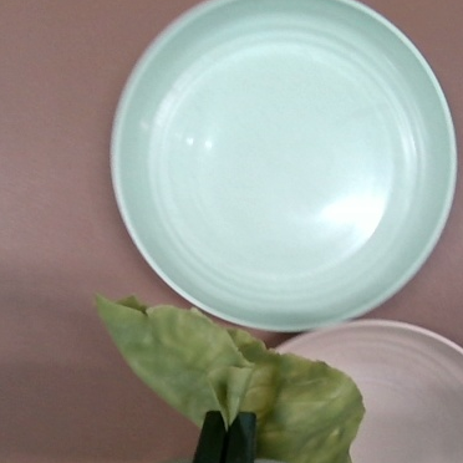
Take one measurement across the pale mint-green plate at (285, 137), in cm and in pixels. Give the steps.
Actual span ~ 19.9 cm
Edge pixels: (112, 157), (454, 157)
Apparent span = 454 - 112 = 342 px
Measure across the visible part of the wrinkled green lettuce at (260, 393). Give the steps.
Actual span ~ 9.5 cm
Edge pixels: (112, 301), (349, 448)
Apparent span = sqrt((349 - 112)**2 + (448 - 301)**2) = 279 px
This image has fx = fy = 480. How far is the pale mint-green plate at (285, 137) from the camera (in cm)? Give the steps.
Depth = focal length * actual span / apparent span = 480 * 19.9 / 342 = 27.9 cm
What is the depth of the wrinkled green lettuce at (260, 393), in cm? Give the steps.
Depth = focal length * actual span / apparent span = 480 * 9.5 / 279 = 16.3 cm
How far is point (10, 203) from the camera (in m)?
0.297
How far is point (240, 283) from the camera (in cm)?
29.4
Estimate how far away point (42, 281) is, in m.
0.299
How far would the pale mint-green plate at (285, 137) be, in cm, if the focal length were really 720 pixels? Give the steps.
Depth = focal length * actual span / apparent span = 720 * 19.9 / 342 = 41.9 cm
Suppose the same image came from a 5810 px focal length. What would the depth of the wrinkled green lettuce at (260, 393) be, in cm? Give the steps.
Depth = focal length * actual span / apparent span = 5810 * 9.5 / 279 = 197.8 cm
